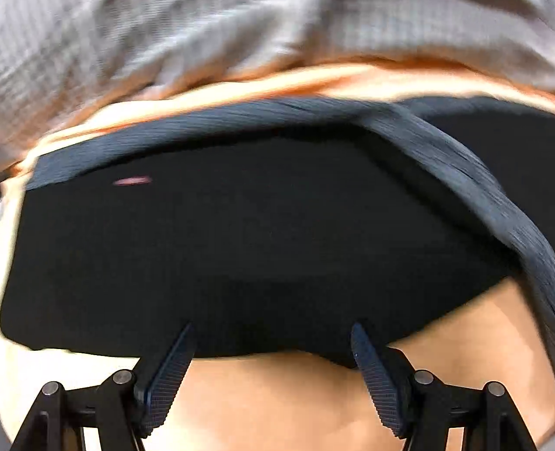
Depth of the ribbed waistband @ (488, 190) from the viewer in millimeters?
approximately 139 mm
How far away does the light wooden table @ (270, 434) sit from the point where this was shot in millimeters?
approximately 124 mm
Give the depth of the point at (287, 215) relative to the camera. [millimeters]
approximately 179 mm
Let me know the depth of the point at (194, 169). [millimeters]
approximately 195 mm
